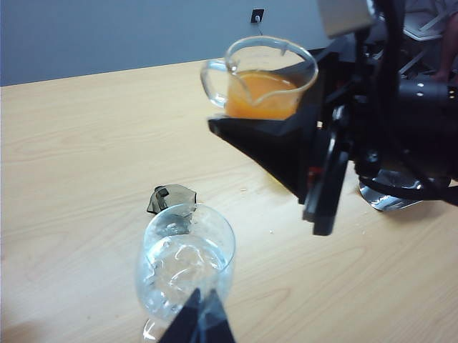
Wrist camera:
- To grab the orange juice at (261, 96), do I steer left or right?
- Right
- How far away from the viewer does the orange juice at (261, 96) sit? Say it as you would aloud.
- Twenty-one centimetres
